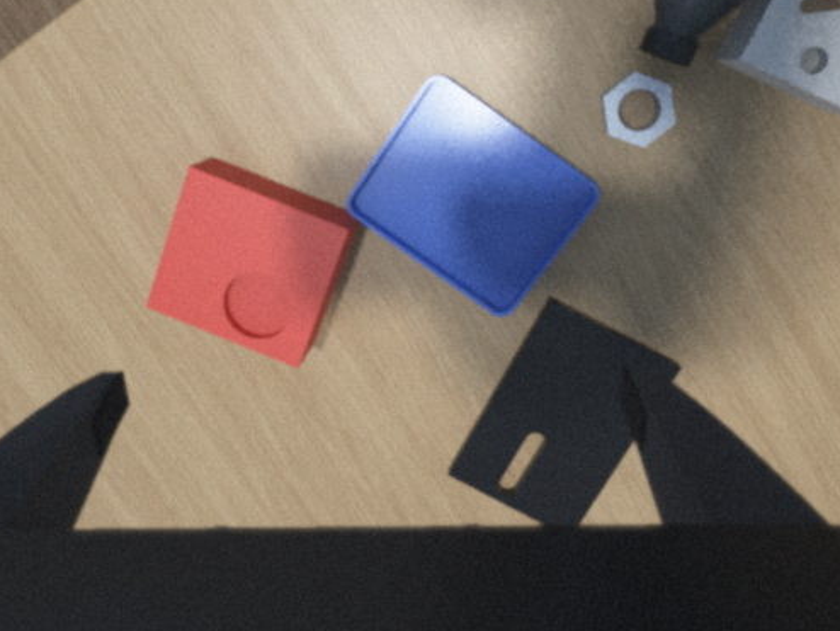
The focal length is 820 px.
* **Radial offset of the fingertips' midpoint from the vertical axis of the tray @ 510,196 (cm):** 2.0 cm
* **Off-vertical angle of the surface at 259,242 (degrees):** 90 deg
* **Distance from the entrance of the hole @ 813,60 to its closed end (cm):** 1.3 cm
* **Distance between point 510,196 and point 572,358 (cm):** 11.2 cm
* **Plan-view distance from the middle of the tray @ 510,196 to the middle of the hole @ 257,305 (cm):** 14.5 cm
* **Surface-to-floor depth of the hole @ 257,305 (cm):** 0.9 cm
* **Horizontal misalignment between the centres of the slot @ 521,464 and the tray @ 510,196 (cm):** 18.4 cm
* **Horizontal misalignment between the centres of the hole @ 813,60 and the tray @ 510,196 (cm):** 19.8 cm
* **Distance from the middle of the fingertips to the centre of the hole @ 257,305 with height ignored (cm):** 14.6 cm
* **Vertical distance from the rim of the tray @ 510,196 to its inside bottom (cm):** 1.3 cm
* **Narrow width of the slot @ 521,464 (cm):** 1.3 cm
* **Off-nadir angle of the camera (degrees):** 19 deg
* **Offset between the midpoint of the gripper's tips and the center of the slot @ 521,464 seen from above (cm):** 20.4 cm
